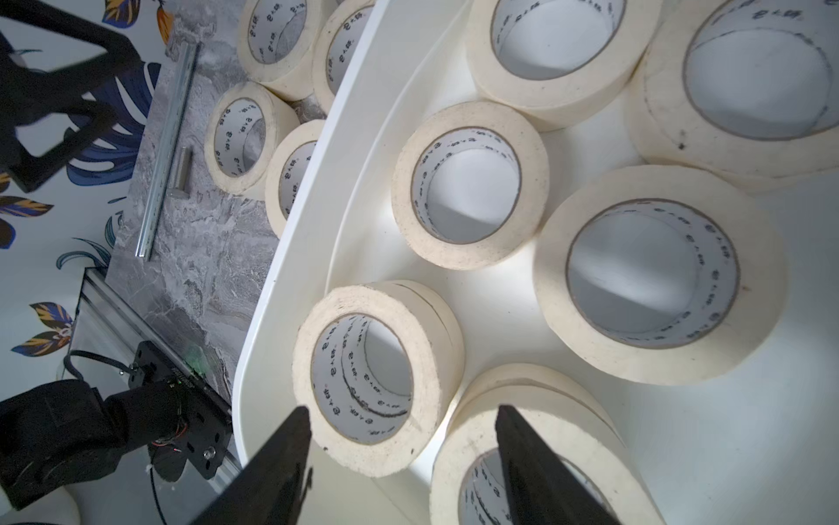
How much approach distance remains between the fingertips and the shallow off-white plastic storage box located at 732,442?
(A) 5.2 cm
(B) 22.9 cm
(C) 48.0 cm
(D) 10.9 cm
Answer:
(A)
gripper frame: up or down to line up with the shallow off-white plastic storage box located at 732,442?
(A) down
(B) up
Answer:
(A)
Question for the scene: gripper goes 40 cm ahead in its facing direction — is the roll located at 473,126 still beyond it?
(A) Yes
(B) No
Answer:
(B)
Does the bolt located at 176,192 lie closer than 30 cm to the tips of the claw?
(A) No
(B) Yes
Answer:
(A)
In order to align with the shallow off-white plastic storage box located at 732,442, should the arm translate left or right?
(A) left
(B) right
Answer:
(B)
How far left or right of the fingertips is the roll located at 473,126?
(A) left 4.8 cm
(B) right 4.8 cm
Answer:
(B)
